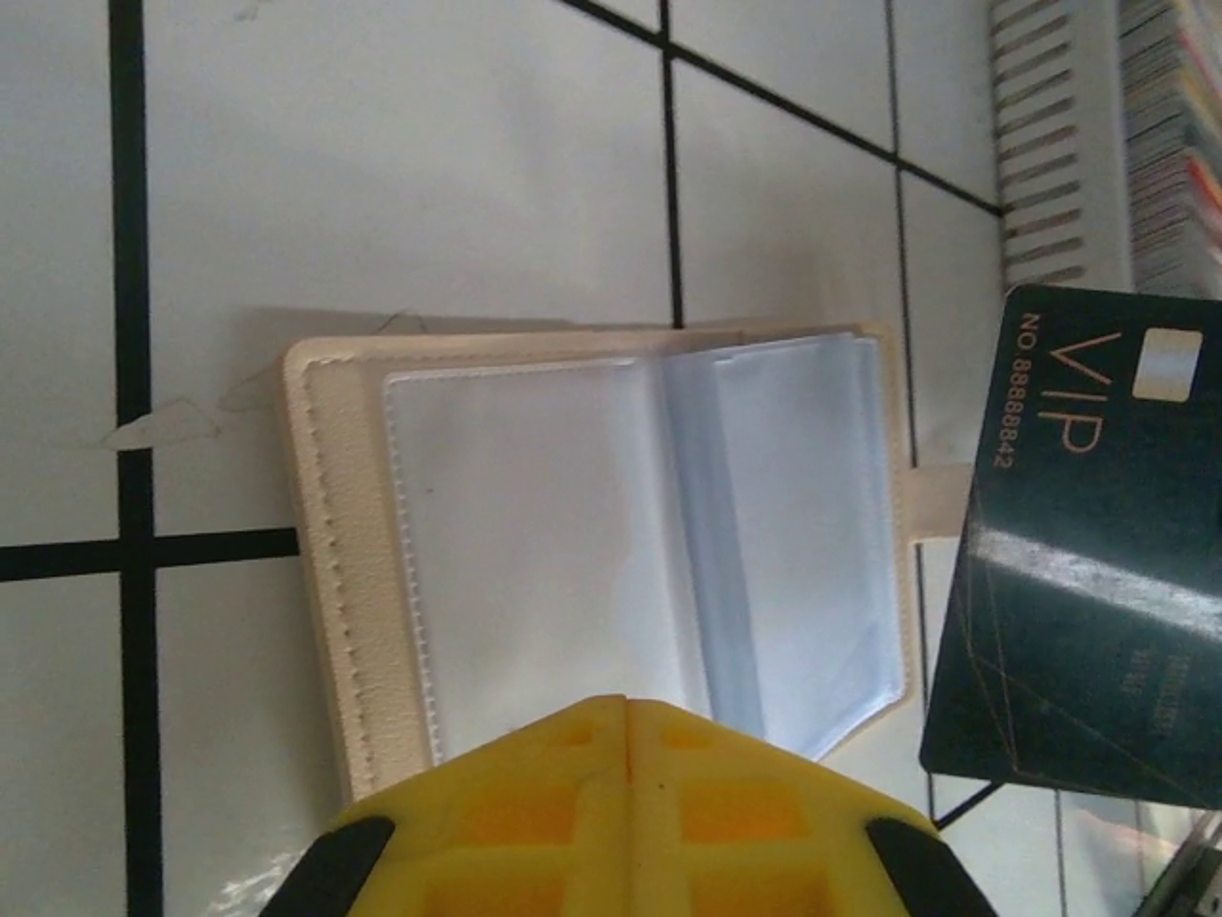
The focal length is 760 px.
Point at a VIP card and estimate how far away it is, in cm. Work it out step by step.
Position in the image: (1079, 574)
Opposite edges: (1070, 289), (1070, 789)
Size in the image = 789 - 289 = 500 px
Actual size: about 8.4 cm
Depth = focal length * actual size / size in the image = 760 * 8.4 / 500 = 12.8 cm
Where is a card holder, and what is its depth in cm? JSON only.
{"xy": [611, 554], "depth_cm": 13.7}
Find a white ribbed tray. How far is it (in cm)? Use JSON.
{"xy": [1041, 134], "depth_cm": 26.2}
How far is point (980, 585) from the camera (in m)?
0.13
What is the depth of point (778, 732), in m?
0.16
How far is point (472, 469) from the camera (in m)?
0.12
